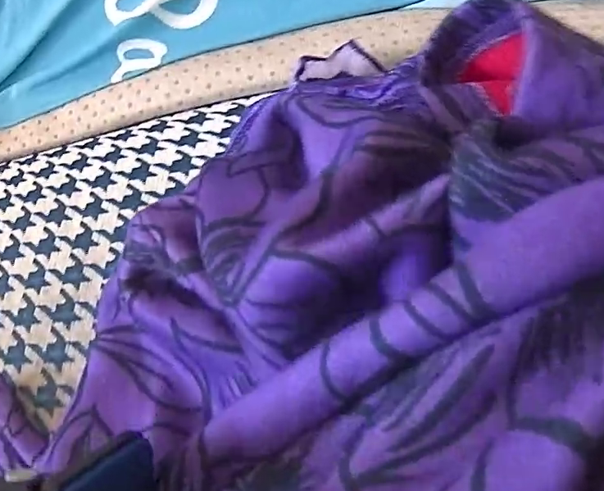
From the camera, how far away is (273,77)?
34.9cm

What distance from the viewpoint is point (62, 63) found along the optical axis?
0.38 m

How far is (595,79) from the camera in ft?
0.48

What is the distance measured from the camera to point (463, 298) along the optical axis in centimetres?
11.1

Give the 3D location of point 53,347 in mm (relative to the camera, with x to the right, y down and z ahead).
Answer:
(-116, 46, 265)

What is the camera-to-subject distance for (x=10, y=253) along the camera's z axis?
1.039ft

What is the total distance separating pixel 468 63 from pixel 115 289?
15.9 centimetres

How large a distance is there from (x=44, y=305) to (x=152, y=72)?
16.5 cm

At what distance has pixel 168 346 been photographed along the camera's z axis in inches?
8.07

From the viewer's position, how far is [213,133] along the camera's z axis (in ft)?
1.11

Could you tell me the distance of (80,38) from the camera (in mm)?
376

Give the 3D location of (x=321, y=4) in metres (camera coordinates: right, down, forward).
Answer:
(0.010, -0.147, 0.352)

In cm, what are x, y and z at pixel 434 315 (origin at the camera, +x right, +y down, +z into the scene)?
(2.5, 1.3, 11.3)

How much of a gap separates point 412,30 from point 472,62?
0.431 feet

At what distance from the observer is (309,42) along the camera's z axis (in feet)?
1.14
